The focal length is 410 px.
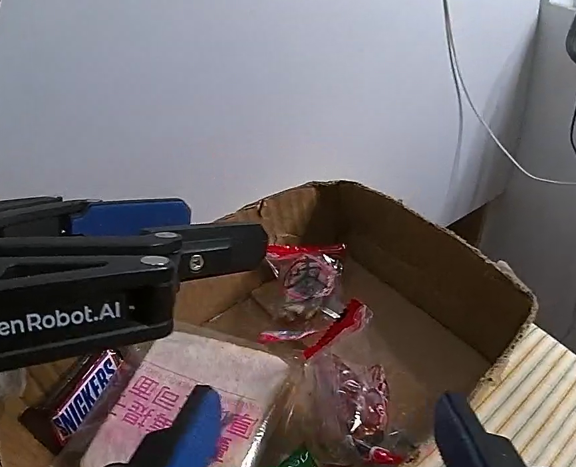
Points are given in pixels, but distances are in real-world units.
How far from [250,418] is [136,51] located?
218mm

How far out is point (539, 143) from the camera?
0.498 m

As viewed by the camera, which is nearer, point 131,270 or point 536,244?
point 131,270

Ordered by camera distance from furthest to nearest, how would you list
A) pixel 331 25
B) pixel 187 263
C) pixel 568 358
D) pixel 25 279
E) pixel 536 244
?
pixel 536 244 → pixel 331 25 → pixel 568 358 → pixel 187 263 → pixel 25 279

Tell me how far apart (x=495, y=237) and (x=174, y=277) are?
65.6cm

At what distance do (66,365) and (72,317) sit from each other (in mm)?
169

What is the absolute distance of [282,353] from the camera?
0.690 ft

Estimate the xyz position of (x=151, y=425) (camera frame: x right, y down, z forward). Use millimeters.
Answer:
(-65, 86, 167)

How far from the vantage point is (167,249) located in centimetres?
11.5

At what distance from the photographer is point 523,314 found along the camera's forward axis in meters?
0.184

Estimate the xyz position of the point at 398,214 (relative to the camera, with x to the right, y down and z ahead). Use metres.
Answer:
(0.068, -0.013, 0.250)

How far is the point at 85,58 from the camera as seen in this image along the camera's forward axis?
0.680 ft

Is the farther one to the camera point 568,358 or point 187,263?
point 568,358

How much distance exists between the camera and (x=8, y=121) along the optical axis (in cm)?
19.5

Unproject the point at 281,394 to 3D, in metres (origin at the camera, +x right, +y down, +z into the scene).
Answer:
(-0.004, 0.077, 0.187)

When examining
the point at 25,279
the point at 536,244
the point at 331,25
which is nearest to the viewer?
the point at 25,279

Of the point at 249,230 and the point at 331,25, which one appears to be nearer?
the point at 249,230

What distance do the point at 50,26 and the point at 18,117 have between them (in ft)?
0.183

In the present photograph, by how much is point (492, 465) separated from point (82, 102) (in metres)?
0.262

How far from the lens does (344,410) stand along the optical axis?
15.6 cm

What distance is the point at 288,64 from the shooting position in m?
0.289

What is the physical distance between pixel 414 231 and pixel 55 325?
0.212 m

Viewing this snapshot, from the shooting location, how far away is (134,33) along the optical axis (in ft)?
0.711
